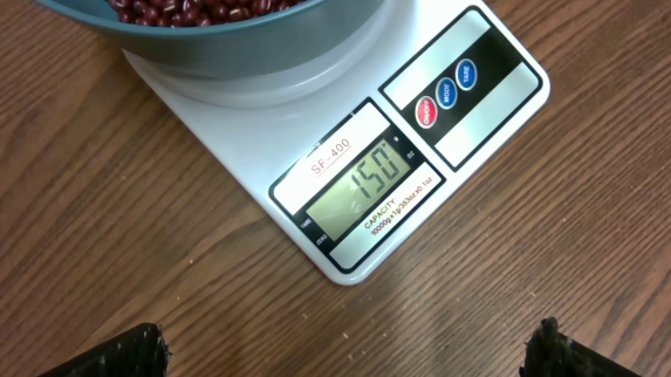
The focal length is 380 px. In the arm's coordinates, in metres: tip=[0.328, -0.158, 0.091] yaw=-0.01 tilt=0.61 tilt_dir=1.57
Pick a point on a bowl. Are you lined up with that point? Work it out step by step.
Bowl: pixel (260, 46)
Going straight down, the gripper lands at: (351, 308)
Offset right in the image ~ -0.029 m
Offset up in the image ~ 0.088 m
Image right, in the arm's axes = (cos(yaw), sin(yaw)) = (cos(-0.01), sin(-0.01)) = (1.000, -0.010)
Image up, in the arm's axes = (-sin(yaw), cos(yaw)) = (0.010, 1.000)
Move = offset right * image right + offset up * image up = -0.029 * (1.000, -0.010) + 0.088 * (0.010, 1.000) = (-0.028, 0.088) m
Target = tip + move = (0.328, -0.158) + (-0.028, 0.088) = (0.300, -0.070) m
Length of the move = sqrt((-0.028)**2 + 0.088**2) = 0.092 m
Lined up (within 0.02 m)? 0.092 >= 0.02, so no
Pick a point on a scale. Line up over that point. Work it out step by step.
Scale: pixel (351, 136)
Going straight down, the gripper lands at: (351, 308)
Offset right in the image ~ 0.000 m
Offset up in the image ~ 0.081 m
Image right, in the arm's axes = (cos(yaw), sin(yaw)) = (cos(-0.01), sin(-0.01)) = (1.000, -0.010)
Image up, in the arm's axes = (-sin(yaw), cos(yaw)) = (0.010, 1.000)
Move = offset right * image right + offset up * image up = 0.000 * (1.000, -0.010) + 0.081 * (0.010, 1.000) = (0.001, 0.081) m
Target = tip + move = (0.328, -0.158) + (0.001, 0.081) = (0.329, -0.077) m
Length of the move = sqrt(0.001**2 + 0.081**2) = 0.081 m
Already lined up (within 0.02 m)? 0.081 >= 0.02, so no
